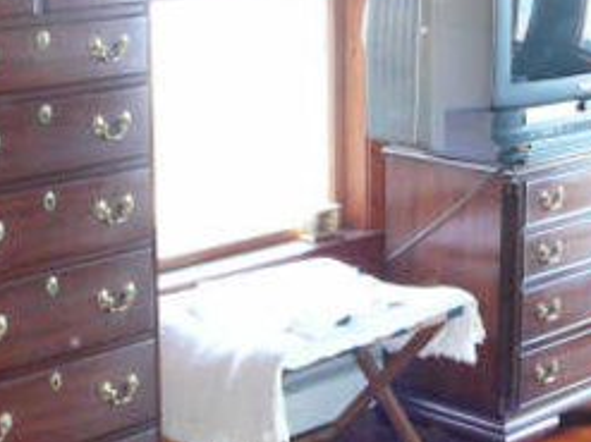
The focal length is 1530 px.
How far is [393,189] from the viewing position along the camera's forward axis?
13.5ft

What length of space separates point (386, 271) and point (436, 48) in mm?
686

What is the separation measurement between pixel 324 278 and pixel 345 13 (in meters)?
0.85

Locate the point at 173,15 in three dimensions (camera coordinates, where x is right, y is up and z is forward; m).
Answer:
(-0.31, 0.52, 3.82)

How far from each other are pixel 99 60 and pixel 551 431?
1757 millimetres

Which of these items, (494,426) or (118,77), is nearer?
(118,77)

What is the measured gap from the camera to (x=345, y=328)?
3524mm

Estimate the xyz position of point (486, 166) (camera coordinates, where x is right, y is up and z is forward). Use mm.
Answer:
(484, 139, 3865)

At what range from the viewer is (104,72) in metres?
3.08

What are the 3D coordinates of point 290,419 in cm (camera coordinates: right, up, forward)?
(-1, -53, 417)

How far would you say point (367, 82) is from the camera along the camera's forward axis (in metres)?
4.04

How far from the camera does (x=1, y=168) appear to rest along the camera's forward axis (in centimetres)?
295

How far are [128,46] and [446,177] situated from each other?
1.14m

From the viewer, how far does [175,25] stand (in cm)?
383

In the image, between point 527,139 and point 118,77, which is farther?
point 527,139

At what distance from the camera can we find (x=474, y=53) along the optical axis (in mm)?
3767

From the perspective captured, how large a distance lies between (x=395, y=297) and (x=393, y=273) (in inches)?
18.5

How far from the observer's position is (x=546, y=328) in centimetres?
400

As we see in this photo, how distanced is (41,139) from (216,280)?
3.32ft

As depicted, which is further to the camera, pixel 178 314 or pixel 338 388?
pixel 338 388

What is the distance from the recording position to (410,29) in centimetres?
389
